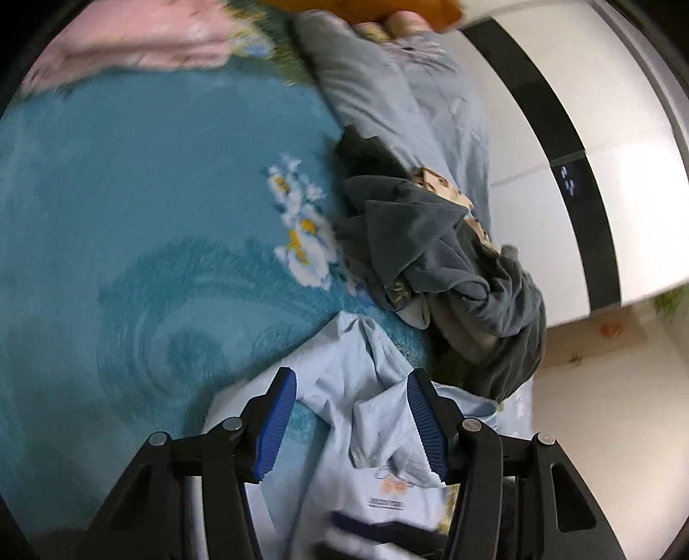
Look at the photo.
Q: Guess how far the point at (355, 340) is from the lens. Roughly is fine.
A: 0.31 m.
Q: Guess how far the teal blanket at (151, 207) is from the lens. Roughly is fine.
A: 0.18 m.
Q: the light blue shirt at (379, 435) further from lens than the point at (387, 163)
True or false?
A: False.
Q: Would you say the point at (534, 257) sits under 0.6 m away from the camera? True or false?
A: False.
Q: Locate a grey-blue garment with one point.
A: (409, 95)
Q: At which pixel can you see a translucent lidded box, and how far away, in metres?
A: Not in this picture.
